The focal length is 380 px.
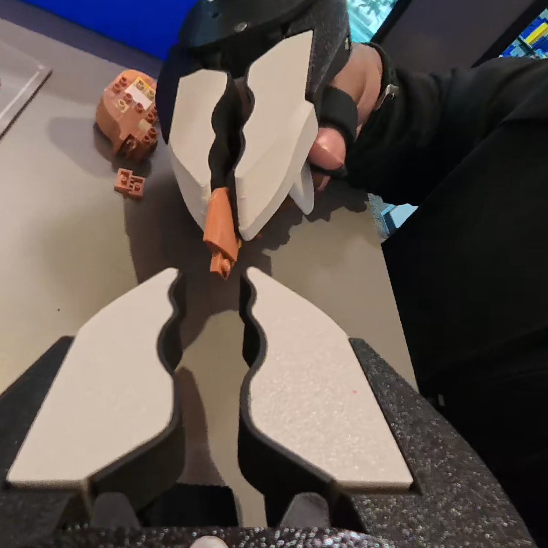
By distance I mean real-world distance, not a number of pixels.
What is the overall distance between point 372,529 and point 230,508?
0.118 metres

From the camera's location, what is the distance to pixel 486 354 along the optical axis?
0.281m

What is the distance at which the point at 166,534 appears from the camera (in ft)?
0.154

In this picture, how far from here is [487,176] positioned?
1.143 feet

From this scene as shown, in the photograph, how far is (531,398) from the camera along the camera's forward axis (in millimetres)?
252

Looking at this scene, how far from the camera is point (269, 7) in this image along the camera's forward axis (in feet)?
0.600

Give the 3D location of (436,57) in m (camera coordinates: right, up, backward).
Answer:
(0.317, 0.435, -0.883)

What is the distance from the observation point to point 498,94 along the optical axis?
14.89 inches

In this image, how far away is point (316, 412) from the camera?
2.94 inches

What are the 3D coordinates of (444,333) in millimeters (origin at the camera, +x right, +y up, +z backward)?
(127, -49, -314)

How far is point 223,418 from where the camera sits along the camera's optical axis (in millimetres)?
173

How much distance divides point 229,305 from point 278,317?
0.388ft

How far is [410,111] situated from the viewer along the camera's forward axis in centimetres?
36.4

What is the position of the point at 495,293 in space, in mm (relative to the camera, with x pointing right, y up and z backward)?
(153, -17, -298)
